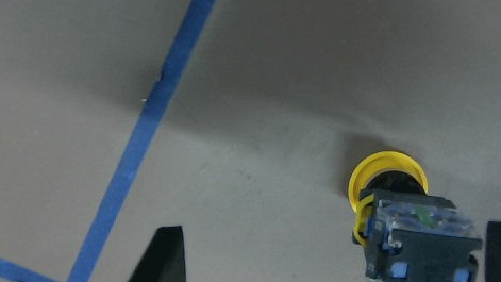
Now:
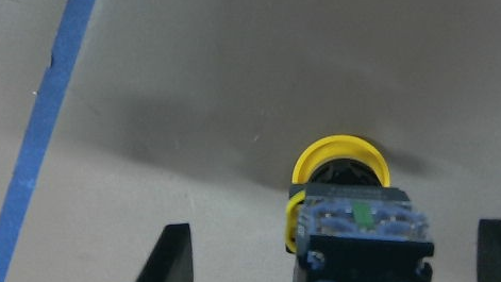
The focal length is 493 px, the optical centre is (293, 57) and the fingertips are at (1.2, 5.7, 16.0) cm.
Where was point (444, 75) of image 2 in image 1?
[475, 108]
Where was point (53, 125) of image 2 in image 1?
[157, 127]
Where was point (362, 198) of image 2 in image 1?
[420, 203]
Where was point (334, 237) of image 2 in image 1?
[410, 231]
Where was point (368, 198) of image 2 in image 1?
[425, 204]
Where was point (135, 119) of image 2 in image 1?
[225, 125]
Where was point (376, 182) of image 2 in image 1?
[423, 191]
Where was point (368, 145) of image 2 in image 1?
[412, 160]
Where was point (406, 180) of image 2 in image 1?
[441, 190]
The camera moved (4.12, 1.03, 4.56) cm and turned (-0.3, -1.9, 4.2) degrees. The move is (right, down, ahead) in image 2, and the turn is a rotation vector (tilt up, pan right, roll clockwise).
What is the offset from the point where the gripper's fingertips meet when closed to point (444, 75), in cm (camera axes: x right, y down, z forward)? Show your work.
Match in image 1: (475, 108)
Lens distortion: small
With the camera's turn undone = (475, 108) rotated by (0.3, 1.9, -4.2) degrees = (497, 92)
Disparity in x = 497 - 444 = 53 px
Pixels from centre = 497 - 293 = 204 px
Depth = (focal length * move right - pixels from centre * move ahead) / disparity = (493 * 4.12 - 204 * 4.56) / 53 = (2031.16 - 930.24) / 53 = 1100.92 / 53 = 20.8 cm
Right of the camera = (x - centre x) * depth / focal length = (444 - 293) * 20.8 / 493 = 6.4 cm
Down from the camera = (y - centre y) * depth / focal length = (75 - 57) * 20.8 / 493 = 0.8 cm
From the fingertips = (right, down, depth) - fingertips = (6.4, 0.8, 20.8) - (1.2, 5.7, 16.0) = (5.2, -4.9, 4.8) cm
Is that point where the fingertips would close? no
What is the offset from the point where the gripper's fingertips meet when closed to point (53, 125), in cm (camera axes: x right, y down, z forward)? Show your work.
Match in image 1: (157, 127)
Lens distortion: small
With the camera's turn undone = (157, 127) rotated by (0.3, 1.9, -4.2) degrees = (180, 133)
Disparity in x = 180 - 53 = 127 px
Pixels from centre = 180 - 293 = -113 px
Depth = (focal length * move right - pixels from centre * move ahead) / disparity = (493 * 4.12 - (-113) * 4.56) / 127 = (2031.16 - (-515.28)) / 127 = 2546.44 / 127 = 20.1 cm
Right of the camera = (x - centre x) * depth / focal length = (53 - 293) * 20.1 / 493 = -9.8 cm
Down from the camera = (y - centre y) * depth / focal length = (125 - 57) * 20.1 / 493 = 2.8 cm
From the fingertips = (right, down, depth) - fingertips = (-9.8, 2.8, 20.1) - (1.2, 5.7, 16.0) = (-11.0, -2.9, 4.1) cm
Is that point where the fingertips would close? no
